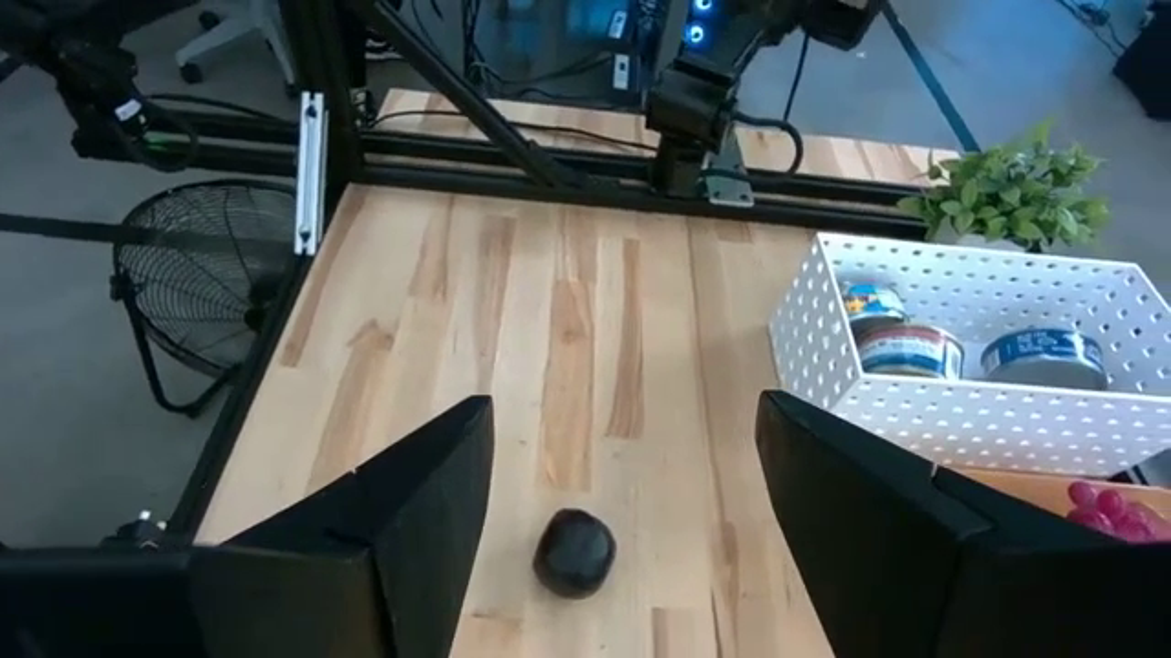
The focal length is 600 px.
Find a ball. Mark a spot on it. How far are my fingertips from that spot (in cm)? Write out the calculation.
Where the fingertips would meet: at (640, 428), depth ≈ 10.9 cm
Ball: at (575, 551), depth ≈ 38.8 cm
Ahead = object depth − fingertip depth = 38.8 − 10.9 = 27.9 cm
Right of the fingertips ≈ -1.5 cm
Down from the fingertips ≈ 12.7 cm
Straight-line distance = √(ahead² + right² + down²) = √(27.9² + (-1.5)² + 12.7²) = 30.7 cm
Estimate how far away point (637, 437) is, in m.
0.491
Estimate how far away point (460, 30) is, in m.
1.629
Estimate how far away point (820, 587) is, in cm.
8.7
